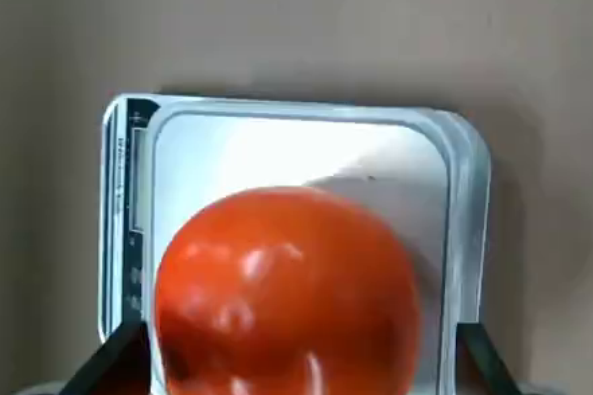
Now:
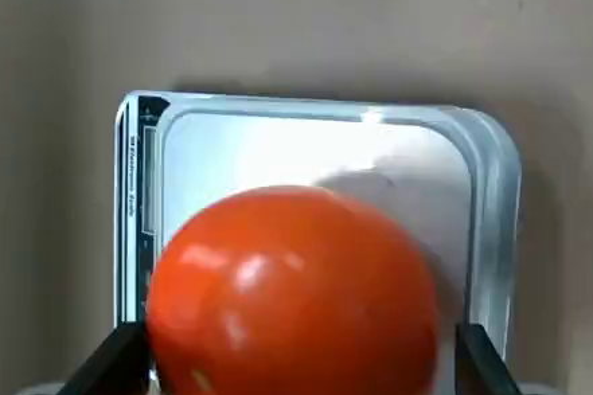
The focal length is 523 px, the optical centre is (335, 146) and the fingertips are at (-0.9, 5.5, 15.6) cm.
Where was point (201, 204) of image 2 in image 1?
[200, 204]
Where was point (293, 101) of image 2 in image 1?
[281, 103]
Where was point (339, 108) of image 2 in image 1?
[325, 109]
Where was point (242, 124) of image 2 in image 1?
[233, 125]
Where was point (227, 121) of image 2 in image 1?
[218, 122]
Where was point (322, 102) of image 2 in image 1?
[308, 104]
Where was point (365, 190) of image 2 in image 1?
[349, 186]
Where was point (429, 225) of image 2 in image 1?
[408, 217]
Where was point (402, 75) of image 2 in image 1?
[380, 81]
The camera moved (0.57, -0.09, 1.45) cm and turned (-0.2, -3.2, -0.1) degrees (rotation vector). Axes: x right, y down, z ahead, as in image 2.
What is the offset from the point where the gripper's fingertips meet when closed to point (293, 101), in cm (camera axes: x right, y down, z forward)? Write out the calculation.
Match in image 1: (281, 103)
Lens distortion: small
With the camera's turn undone = (281, 103) rotated by (0.2, 3.2, 0.1) degrees = (310, 101)
Parallax in x = 310 − 293 = 17 px
Pixels from centre = 310 − 335 = -25 px
Depth = (focal length × move right − pixels from centre × move ahead) ÷ parallax = (523 × 0.57 − (-25) × 1.45) ÷ 17 = (298.11 − (-36.25)) ÷ 17 = 334.36 ÷ 17 = 19.7 cm
Right of the camera = (x − centre x) × depth ÷ focal length = (293 − 335) × 19.7 ÷ 523 = -1.6 cm
Down from the camera = (y − centre y) × depth ÷ focal length = (101 − 146) × 19.7 ÷ 523 = -1.7 cm
From the fingertips = (right, down, depth) − fingertips = (-1.6, -1.7, 19.7) − (-0.9, 5.5, 15.6) = (-0.7, -7.2, 4.1) cm
If I closed now, would that point be between the fingertips? no
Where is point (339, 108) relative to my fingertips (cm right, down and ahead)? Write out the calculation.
Match in image 1: (325, 109)
Lens distortion: small
With the camera's turn undone = (325, 109) rotated by (0.2, 3.2, 0.1) degrees = (354, 107)
Parallax in x = 354 − 339 = 15 px
Pixels from centre = 354 − 335 = 19 px
Depth = (focal length × move right − pixels from centre × move ahead) ÷ parallax = (523 × 0.57 − 19 × 1.45) ÷ 15 = (298.11 − 27.55) ÷ 15 = 270.56 ÷ 15 = 18.0 cm
Right of the camera = (x − centre x) × depth ÷ focal length = (339 − 335) × 18.0 ÷ 523 = 0.1 cm
Down from the camera = (y − centre y) × depth ÷ focal length = (108 − 146) × 18.0 ÷ 523 = -1.3 cm
From the fingertips = (right, down, depth) − fingertips = (0.1, -1.3, 18.0) − (-0.9, 5.5, 15.6) = (1.0, -6.8, 2.4) cm
If I closed now, would that point be between the fingertips? no
